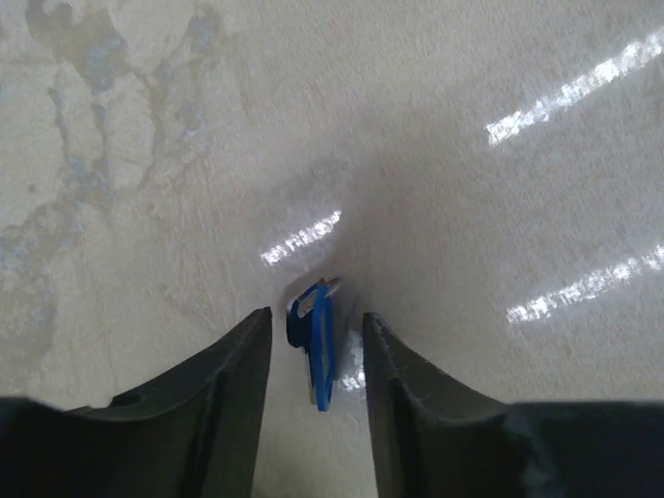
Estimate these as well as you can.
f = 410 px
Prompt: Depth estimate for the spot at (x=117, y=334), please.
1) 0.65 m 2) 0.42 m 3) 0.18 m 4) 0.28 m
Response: 3

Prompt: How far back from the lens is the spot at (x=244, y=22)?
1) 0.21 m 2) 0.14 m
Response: 2

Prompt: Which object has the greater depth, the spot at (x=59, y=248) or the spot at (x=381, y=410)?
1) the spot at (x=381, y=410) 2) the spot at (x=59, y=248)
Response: 2

